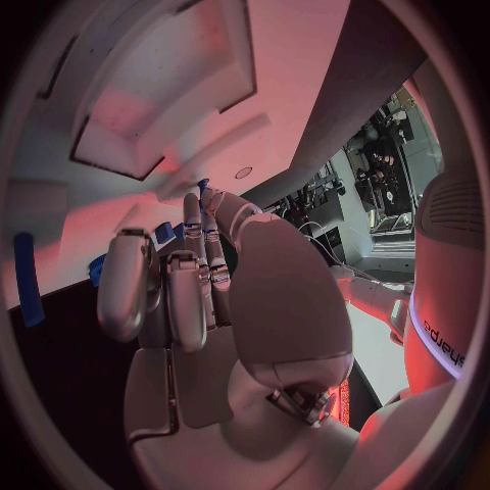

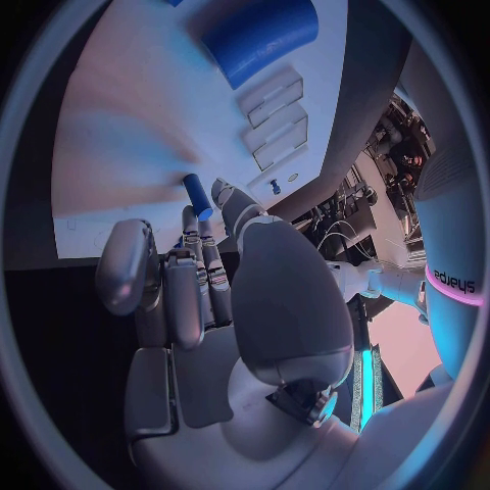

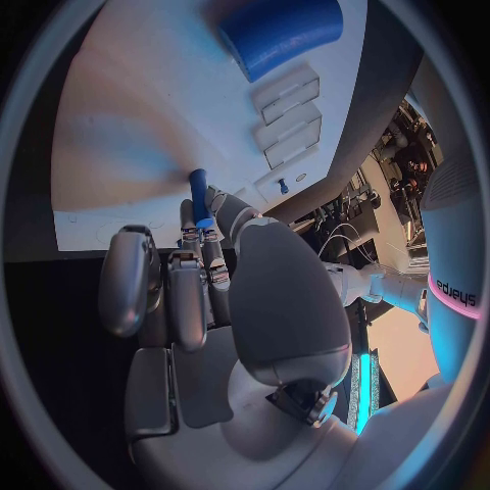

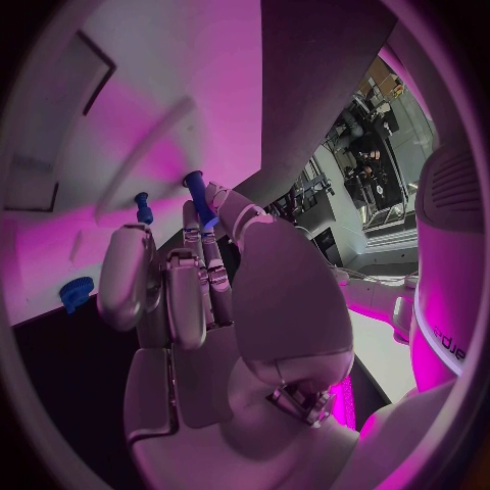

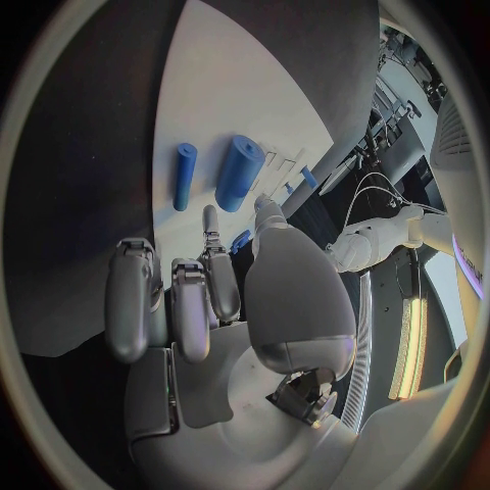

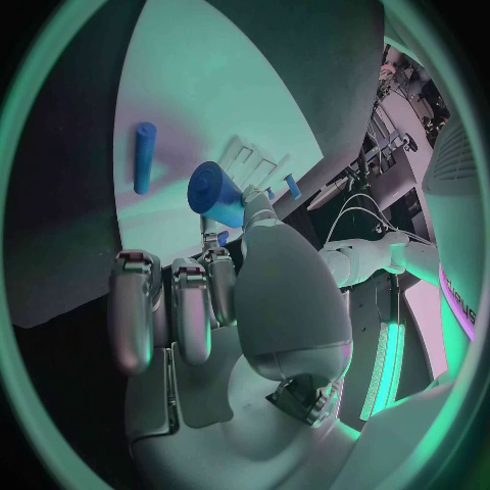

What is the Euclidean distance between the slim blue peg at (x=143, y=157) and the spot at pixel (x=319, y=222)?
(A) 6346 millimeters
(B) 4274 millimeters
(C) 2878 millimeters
C
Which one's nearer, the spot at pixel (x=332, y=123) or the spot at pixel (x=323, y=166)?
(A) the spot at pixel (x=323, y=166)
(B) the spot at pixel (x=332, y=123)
B
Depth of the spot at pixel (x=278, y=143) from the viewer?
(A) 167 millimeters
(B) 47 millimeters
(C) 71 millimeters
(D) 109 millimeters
A
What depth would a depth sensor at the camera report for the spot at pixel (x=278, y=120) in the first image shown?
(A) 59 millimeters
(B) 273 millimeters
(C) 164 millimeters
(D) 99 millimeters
D
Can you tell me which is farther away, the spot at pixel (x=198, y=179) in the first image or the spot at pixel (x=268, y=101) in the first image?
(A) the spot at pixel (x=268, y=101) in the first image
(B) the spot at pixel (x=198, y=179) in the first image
B
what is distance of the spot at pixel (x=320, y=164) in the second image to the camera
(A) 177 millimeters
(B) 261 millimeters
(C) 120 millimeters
B
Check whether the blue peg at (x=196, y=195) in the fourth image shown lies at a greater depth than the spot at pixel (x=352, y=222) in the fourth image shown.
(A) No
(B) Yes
A
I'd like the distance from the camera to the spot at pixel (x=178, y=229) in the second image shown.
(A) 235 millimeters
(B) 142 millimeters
A
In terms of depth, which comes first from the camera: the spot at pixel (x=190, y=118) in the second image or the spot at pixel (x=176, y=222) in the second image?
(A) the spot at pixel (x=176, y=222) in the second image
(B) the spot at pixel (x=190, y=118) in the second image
B
